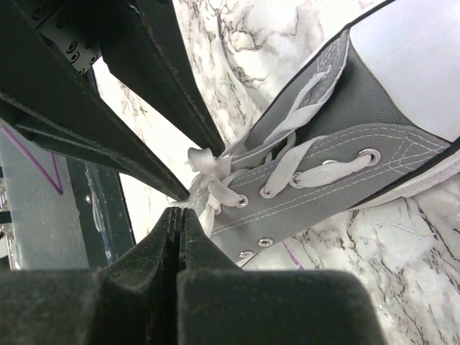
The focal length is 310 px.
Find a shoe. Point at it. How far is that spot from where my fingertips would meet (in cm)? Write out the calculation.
Where the fingertips would meet: pixel (182, 213), depth ≈ 14.9 cm
Shoe: pixel (376, 123), depth ≈ 13.1 cm
Ahead = object depth − fingertip depth = 13.1 − 14.9 = -1.8 cm
Right of the fingertips ≈ 8.3 cm
Down from the fingertips ≈ -4.0 cm
Total distance = √(ahead² + right² + down²) = √((-1.8)² + 8.3² + (-4.0)²) = 9.4 cm
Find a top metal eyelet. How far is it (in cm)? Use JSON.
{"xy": [372, 152], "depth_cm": 13.6}
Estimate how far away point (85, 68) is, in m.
0.15
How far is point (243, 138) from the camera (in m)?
0.20
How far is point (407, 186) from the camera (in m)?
0.14
